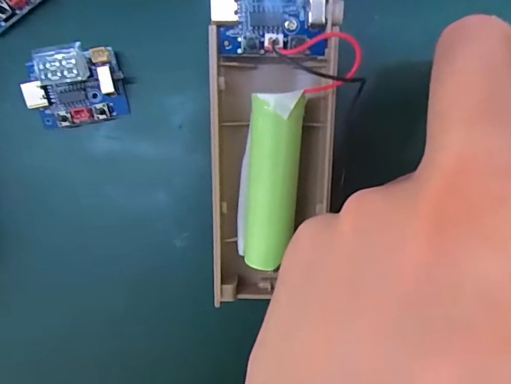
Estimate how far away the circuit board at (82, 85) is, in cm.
12.9
